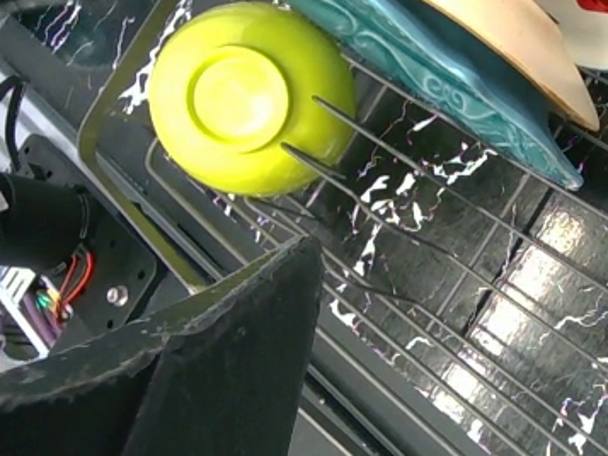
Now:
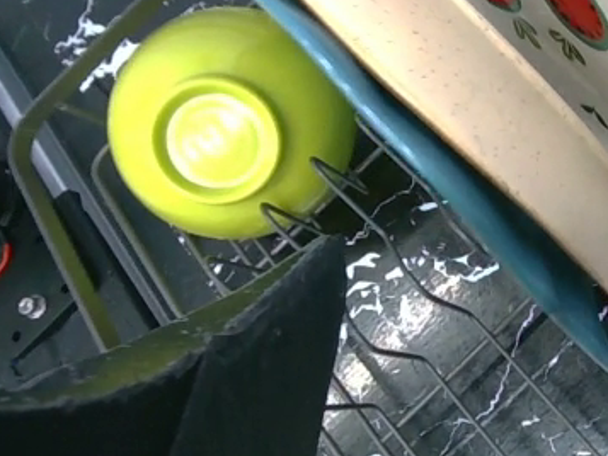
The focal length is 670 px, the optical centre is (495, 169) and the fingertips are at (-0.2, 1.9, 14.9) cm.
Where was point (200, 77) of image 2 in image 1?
[215, 49]
